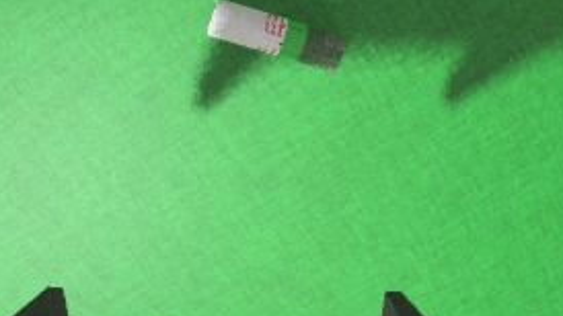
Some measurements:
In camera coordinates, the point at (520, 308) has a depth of twenty-seven centimetres.
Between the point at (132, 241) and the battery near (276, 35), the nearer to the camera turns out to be the battery near (276, 35).
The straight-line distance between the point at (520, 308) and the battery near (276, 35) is twenty centimetres.
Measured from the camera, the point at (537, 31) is twenty-one centimetres away.
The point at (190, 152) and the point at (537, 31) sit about sixteen centimetres from each other.
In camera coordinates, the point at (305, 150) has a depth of twenty-two centimetres.
